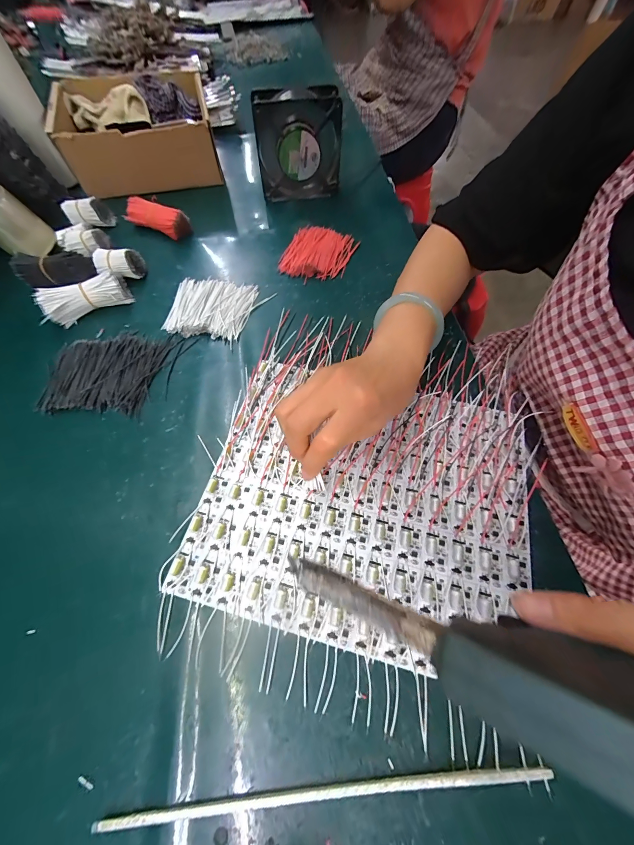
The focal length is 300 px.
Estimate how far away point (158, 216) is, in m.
0.421
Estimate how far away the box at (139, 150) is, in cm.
47.7
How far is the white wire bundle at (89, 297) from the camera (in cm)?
36.8
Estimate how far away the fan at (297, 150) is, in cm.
44.5
